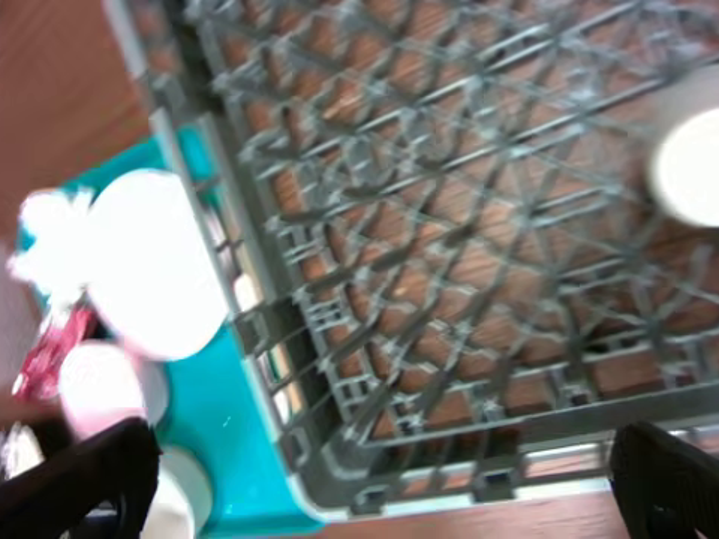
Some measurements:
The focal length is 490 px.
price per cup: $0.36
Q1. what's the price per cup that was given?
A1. $0.36 per cup

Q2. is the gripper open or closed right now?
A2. it's open.

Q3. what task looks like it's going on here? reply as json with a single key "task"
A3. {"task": "possibly moving items between the teal area and the grey basket"}

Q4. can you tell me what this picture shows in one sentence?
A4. a blurry view from above of a grey plastic lattice basket on a brown wooden surface, next to a teal tray or mat with several white items and something shiny and red, with dark gripper fingers at the bottom corners.

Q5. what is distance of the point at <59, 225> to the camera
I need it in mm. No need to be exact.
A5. 519 millimetres

